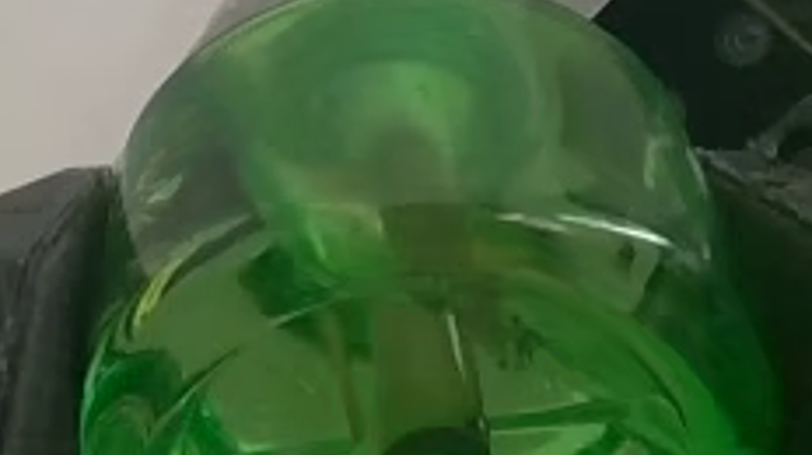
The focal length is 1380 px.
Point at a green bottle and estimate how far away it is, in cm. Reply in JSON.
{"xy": [428, 397], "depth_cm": 8.5}
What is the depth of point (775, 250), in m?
0.085
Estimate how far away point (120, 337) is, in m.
0.083
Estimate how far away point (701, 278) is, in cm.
8.1
